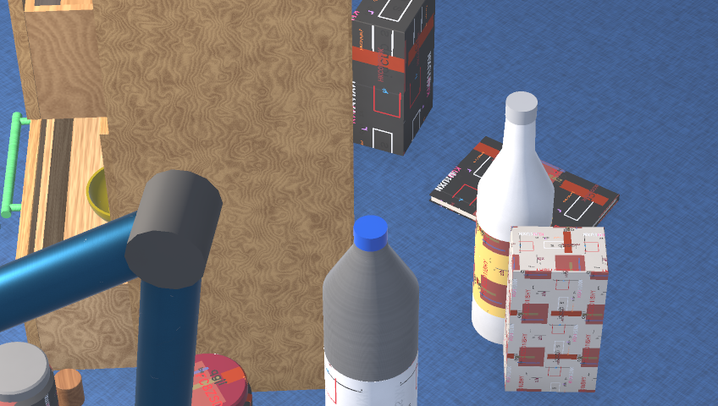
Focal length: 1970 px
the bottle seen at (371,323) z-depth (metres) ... 1.76
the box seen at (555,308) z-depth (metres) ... 1.92
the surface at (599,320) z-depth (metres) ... 1.93
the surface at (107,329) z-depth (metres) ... 1.97
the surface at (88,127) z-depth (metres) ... 2.28
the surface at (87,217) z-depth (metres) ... 2.17
